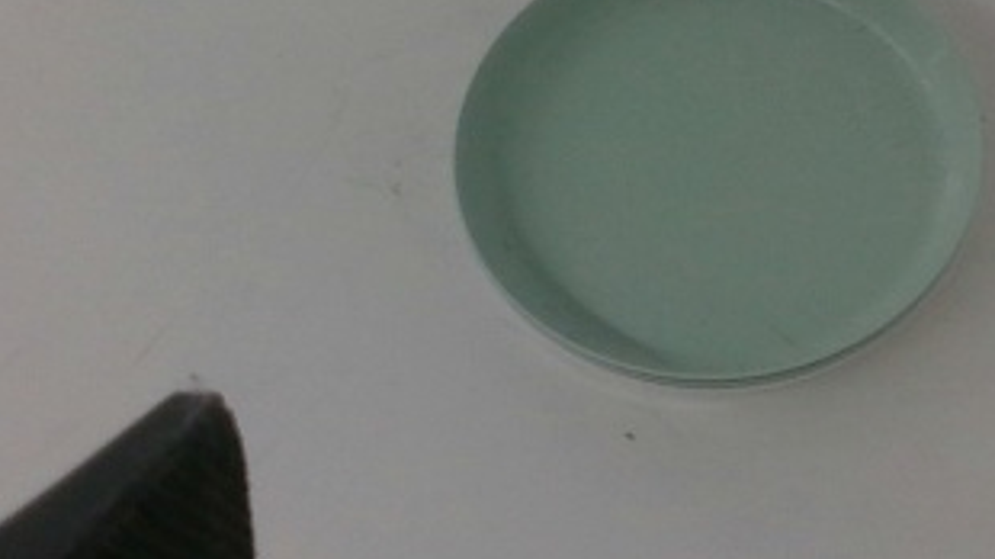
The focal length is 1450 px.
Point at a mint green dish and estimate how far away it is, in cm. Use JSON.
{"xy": [720, 139], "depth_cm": 53.6}
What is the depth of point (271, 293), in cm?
52.0
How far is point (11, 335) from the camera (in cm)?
52.1
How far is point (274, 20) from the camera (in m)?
0.592
